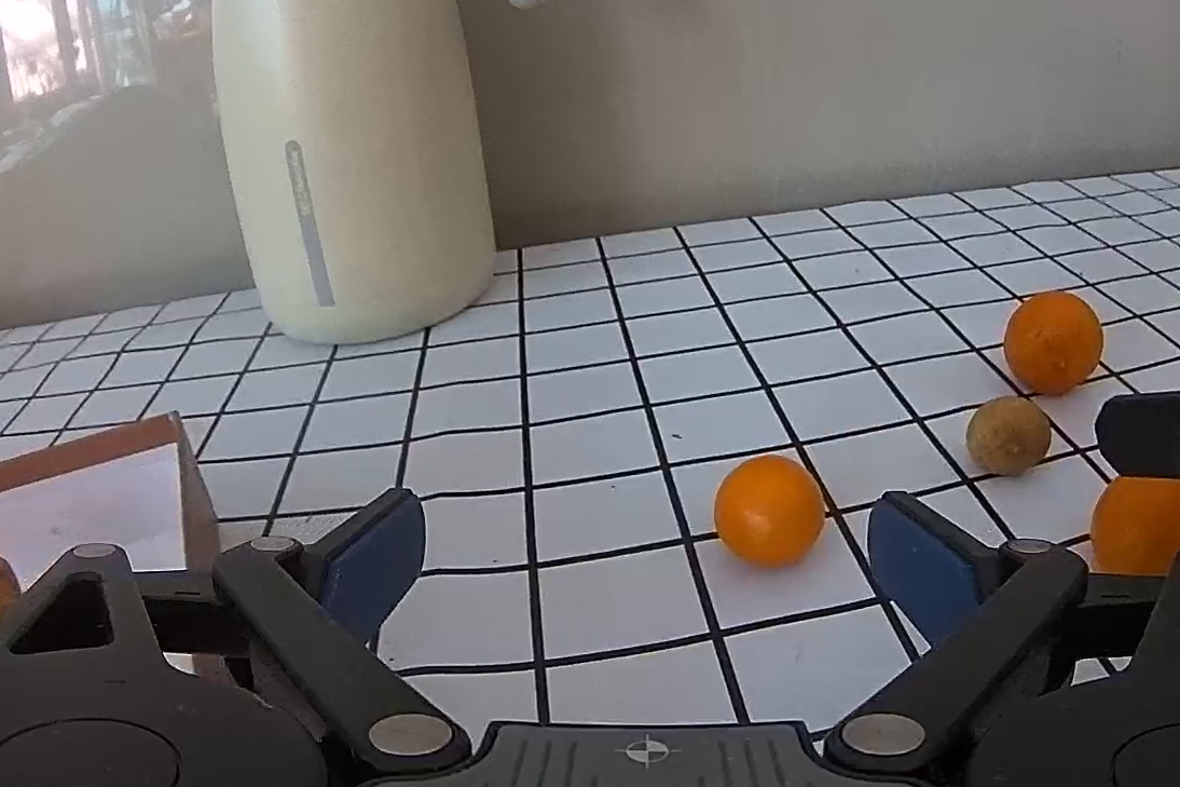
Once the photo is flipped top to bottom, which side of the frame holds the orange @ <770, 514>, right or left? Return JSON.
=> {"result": "right"}
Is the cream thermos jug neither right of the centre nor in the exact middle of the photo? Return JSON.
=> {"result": "yes"}
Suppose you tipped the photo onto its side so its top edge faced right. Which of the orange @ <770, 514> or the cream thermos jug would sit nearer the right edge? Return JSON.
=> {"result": "the cream thermos jug"}
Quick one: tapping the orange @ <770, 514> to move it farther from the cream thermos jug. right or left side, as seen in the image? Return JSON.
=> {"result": "left"}
